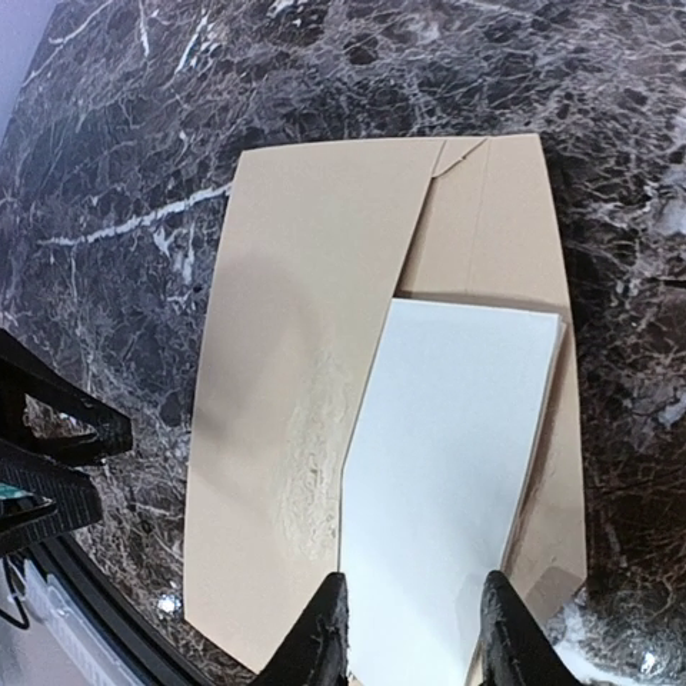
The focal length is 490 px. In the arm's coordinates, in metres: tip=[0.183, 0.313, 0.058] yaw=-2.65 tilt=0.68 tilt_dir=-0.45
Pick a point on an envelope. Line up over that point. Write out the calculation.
Envelope: pixel (345, 225)
Where the gripper would land: (468, 547)
Gap right in the picture ≈ -0.046 m
Gap up in the picture ≈ 0.097 m
Picture right, in the arm's axes = (cos(yaw), sin(yaw)) = (cos(-2.65), sin(-2.65)) = (-0.882, -0.472)
Picture up, in the arm's axes = (-sin(yaw), cos(yaw)) = (0.472, -0.882)
Move = gap right · picture right + gap up · picture up = -0.046 · (-0.882, -0.472) + 0.097 · (0.472, -0.882) = (0.086, -0.064) m
Target = tip + move = (0.183, 0.313) + (0.086, -0.064) = (0.269, 0.249) m
Length of the move = √(0.086² + (-0.064)²) = 0.107 m
Lined up to begin with (within 0.02 m)? 0.107 ≥ 0.02, so no
